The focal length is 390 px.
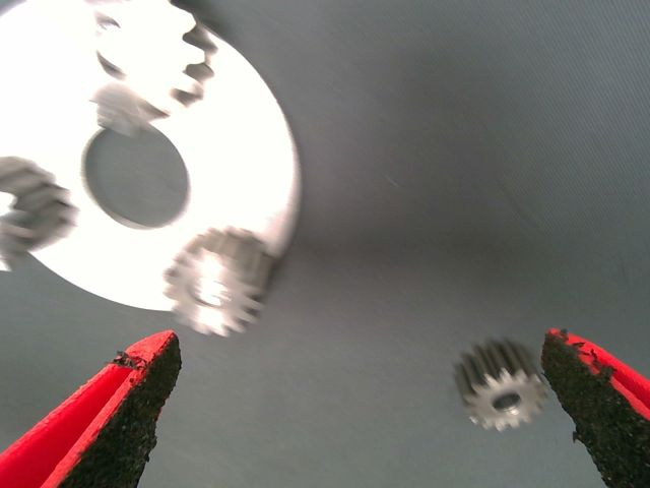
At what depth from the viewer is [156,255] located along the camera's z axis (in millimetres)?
180

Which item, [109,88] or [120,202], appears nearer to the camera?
[109,88]

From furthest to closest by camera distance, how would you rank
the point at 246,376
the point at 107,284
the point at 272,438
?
the point at 272,438, the point at 246,376, the point at 107,284

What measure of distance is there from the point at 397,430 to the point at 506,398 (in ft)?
0.222

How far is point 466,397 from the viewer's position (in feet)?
0.697

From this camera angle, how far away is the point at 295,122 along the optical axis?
0.156 meters

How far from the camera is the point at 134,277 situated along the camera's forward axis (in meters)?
0.186

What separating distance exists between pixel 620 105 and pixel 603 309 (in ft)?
0.335

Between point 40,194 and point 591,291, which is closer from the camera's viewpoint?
point 40,194

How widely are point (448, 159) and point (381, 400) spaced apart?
0.468 feet

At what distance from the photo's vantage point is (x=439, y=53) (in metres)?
0.149

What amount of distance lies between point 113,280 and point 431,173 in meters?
0.158

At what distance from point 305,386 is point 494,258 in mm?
124

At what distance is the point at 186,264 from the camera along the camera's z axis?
162mm

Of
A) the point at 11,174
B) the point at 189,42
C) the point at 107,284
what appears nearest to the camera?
the point at 189,42

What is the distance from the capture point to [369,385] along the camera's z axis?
221mm

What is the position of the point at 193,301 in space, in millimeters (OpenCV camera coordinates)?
(-58, 27, 165)

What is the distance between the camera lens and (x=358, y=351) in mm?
211

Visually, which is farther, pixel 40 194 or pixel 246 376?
pixel 246 376

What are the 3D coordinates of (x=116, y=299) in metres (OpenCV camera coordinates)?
(-0.107, 0.030, 0.192)

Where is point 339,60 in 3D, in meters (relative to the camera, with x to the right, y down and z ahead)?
(0.003, -0.068, 0.148)

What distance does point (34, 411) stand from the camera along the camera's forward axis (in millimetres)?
230

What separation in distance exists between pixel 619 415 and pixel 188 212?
160 mm
